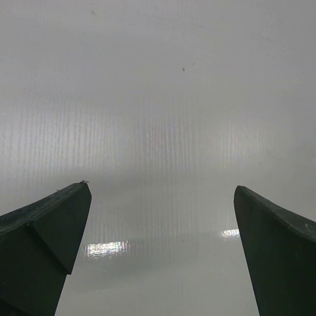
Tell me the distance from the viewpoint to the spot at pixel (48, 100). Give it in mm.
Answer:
247 mm
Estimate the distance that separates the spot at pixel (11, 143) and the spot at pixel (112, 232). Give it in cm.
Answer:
12.6 cm
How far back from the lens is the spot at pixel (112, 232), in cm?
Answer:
26.5 cm
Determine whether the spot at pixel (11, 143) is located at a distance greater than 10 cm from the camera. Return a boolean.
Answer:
True
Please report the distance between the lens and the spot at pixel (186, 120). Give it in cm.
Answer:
29.1 cm
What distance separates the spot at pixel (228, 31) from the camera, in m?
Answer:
0.314 m
